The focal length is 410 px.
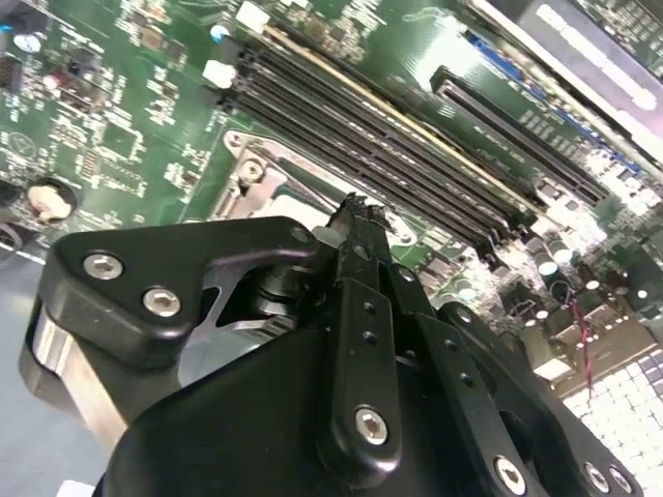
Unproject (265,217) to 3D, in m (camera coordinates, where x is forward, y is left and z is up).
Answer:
(0.109, 0.017, 0.008)

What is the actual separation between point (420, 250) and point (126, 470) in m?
0.176

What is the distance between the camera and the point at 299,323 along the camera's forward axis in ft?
0.365

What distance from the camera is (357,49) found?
0.154 m

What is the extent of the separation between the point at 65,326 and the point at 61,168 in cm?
16.1

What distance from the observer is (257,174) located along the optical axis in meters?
0.182

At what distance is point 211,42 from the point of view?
15.7 centimetres

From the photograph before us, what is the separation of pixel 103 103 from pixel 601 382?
0.268m

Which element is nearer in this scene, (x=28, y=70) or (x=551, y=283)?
(x=28, y=70)

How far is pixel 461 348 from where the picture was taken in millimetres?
93

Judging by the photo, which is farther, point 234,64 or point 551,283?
point 551,283

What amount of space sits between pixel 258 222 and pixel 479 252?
128mm

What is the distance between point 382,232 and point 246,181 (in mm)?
77

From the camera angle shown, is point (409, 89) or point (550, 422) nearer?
point (550, 422)

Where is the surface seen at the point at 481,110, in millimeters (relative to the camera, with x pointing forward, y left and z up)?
(155, -58, 52)

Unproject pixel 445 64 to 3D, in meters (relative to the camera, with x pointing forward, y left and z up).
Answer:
(0.155, -0.044, 0.069)

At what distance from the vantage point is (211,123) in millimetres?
177

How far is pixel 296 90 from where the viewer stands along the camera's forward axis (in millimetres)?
162

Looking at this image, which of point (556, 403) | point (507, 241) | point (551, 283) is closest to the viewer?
point (556, 403)

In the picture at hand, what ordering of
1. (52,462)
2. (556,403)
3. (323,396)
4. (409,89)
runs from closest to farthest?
(323,396) < (556,403) < (409,89) < (52,462)

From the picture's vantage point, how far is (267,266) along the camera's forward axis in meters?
0.103

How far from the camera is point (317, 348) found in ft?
0.270

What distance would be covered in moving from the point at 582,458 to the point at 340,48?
146mm
